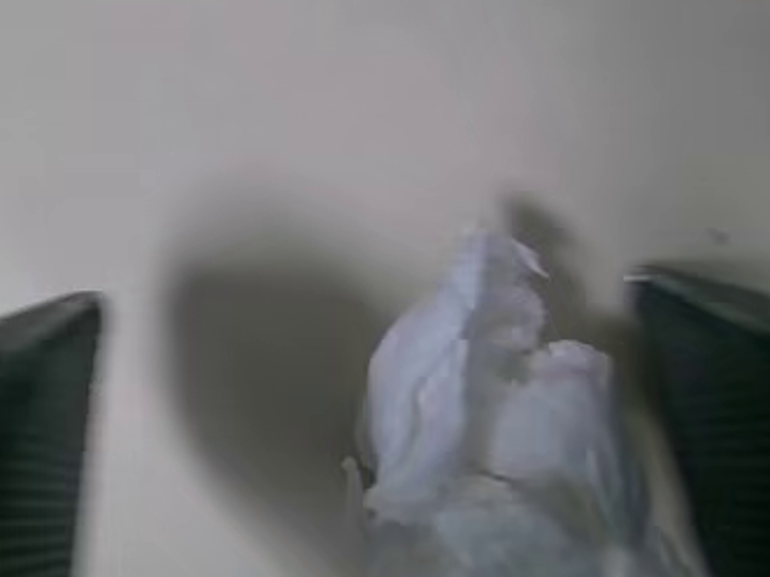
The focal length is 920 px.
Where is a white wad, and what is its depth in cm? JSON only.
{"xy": [503, 510], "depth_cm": 9.2}
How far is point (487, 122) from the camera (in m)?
0.111
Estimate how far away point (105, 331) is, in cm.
11.1
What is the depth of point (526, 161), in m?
0.109
